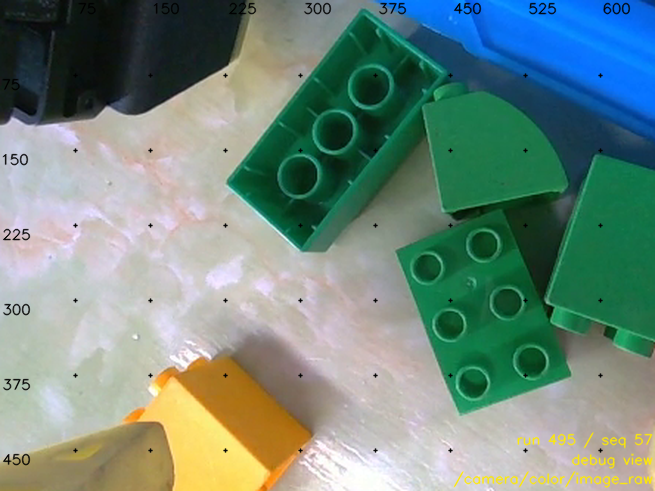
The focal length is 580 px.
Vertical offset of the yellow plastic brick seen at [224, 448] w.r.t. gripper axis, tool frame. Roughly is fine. Down by 47 mm
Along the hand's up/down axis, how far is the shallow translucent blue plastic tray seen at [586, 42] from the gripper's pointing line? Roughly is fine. Up by 56 mm
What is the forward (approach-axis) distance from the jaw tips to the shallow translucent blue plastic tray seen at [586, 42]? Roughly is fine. About 54 mm
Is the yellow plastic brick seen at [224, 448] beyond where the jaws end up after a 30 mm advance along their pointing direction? Yes
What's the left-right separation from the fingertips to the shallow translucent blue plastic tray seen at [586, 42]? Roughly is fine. Right by 37 mm
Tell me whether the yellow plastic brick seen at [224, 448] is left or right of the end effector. Left
